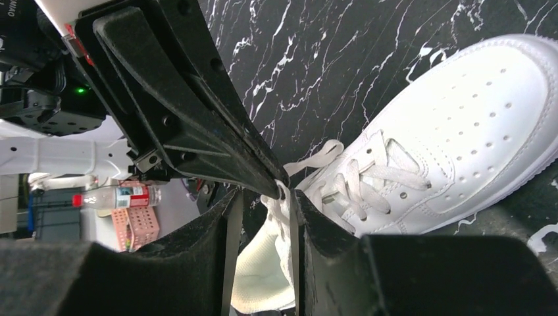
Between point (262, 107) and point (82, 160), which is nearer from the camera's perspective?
point (262, 107)

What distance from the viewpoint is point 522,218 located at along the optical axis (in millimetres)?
175

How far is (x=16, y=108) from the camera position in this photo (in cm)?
23.3

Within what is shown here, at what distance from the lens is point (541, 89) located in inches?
5.20

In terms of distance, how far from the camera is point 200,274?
3.15 inches

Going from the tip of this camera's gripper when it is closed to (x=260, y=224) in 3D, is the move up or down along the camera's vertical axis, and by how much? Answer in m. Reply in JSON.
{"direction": "down", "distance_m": 0.075}

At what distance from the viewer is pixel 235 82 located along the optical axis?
0.490m

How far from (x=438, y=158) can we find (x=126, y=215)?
0.938 metres

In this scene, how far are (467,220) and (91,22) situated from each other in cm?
25.4

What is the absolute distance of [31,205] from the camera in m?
2.391

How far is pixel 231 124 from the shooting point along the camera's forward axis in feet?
0.525

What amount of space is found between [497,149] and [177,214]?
0.733 m

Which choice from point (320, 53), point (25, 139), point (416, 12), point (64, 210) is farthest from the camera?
point (64, 210)

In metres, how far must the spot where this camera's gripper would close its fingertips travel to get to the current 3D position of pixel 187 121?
0.056

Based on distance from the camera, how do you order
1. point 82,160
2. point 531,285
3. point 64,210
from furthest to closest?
point 64,210 > point 82,160 > point 531,285

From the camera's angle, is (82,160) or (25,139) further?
(82,160)

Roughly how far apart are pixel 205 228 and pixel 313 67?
0.282 metres

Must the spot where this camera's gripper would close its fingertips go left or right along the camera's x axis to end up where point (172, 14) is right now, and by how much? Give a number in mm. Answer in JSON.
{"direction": "left", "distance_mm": 46}

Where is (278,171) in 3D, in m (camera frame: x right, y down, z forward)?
(0.000, 0.006, 0.164)

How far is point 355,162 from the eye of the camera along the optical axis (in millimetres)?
188

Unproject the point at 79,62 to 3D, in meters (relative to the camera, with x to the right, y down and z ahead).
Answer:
(-0.101, -0.050, 0.143)

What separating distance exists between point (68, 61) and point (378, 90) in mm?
258

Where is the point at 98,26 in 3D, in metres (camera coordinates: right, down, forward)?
(-0.080, -0.060, 0.125)

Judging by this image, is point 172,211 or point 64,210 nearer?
point 172,211

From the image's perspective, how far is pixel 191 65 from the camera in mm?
153

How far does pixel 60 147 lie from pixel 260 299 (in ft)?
1.281

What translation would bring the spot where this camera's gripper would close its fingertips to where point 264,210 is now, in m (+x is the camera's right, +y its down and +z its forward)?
(-0.013, 0.054, 0.264)
